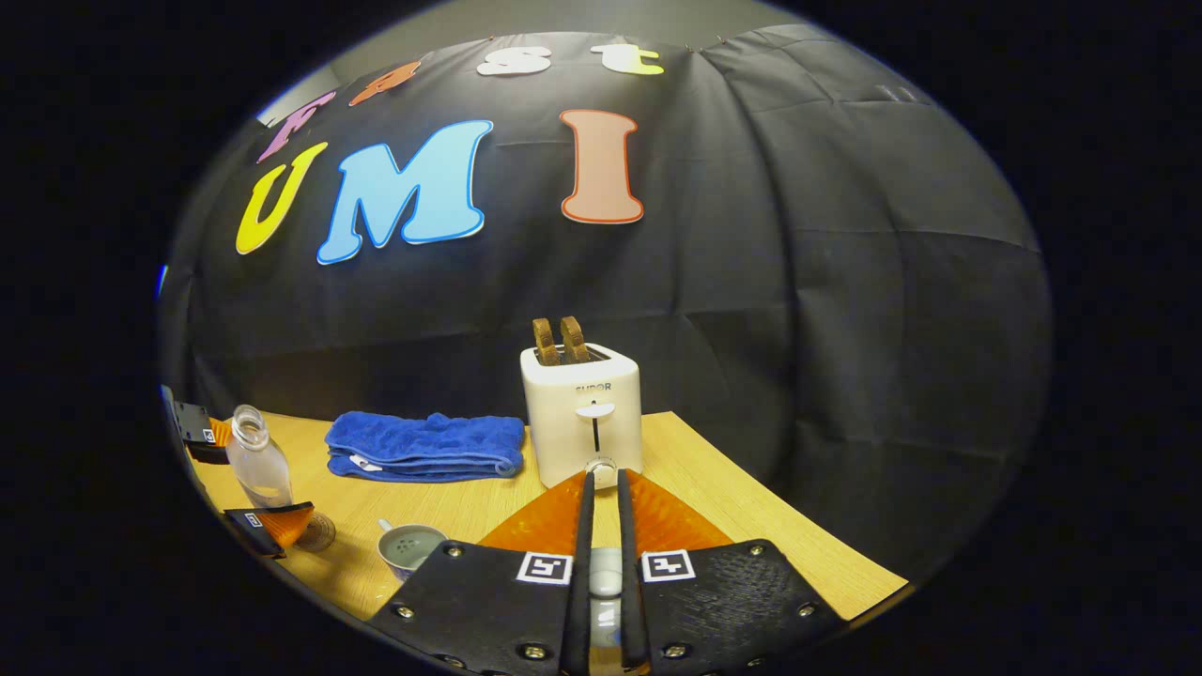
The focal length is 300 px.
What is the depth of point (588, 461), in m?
0.29
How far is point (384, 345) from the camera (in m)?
0.41
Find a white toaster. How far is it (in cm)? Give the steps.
Location: (582, 395)
Edge pixels: (530, 422), (641, 411)
Size in pixels = sqrt((641 - 530)^2 + (422 - 411)^2) = 112 px
Actual size: about 11.4 cm
Distance = focal length * actual size / size in pixels = 300 * 11.4 / 112 = 30.5 cm
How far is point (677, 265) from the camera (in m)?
0.54
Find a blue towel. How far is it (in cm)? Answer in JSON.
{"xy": [439, 449], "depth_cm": 34.3}
